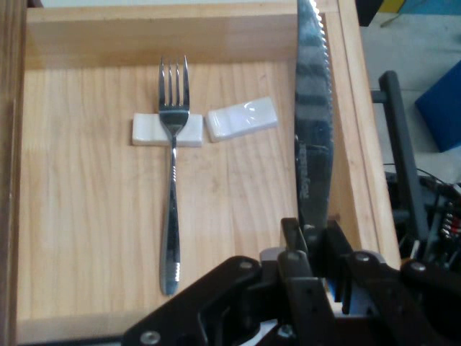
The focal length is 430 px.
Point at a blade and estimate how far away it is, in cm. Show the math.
Pixel: (312, 96)
Edges: (294, 115), (332, 115)
Apparent size = 332 - 294 = 38 px
True size ~ 1.4 cm
Depth = focal length * true size / apparent size = 430 * 1.4 / 38 = 15.8 cm
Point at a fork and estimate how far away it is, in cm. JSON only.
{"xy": [173, 114], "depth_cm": 46.6}
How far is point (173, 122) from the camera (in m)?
0.465
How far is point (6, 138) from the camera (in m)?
0.383
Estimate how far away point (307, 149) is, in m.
0.171
